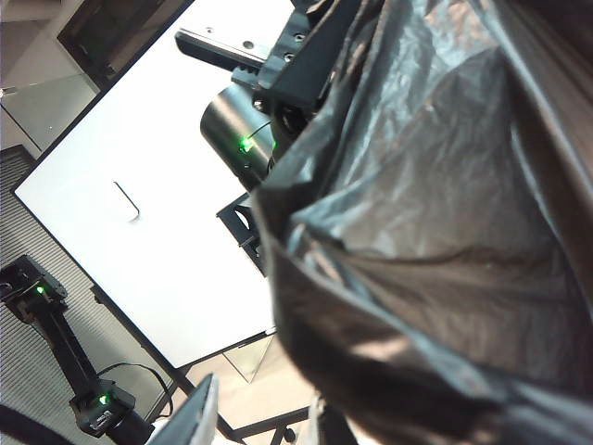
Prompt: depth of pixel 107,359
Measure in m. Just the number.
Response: 2.63

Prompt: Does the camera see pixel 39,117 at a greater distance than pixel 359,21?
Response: Yes

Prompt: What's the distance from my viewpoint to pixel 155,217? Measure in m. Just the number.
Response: 1.28

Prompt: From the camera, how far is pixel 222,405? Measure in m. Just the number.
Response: 2.51

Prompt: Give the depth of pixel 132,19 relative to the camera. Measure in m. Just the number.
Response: 2.88

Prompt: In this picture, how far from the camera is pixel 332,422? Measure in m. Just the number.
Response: 0.08

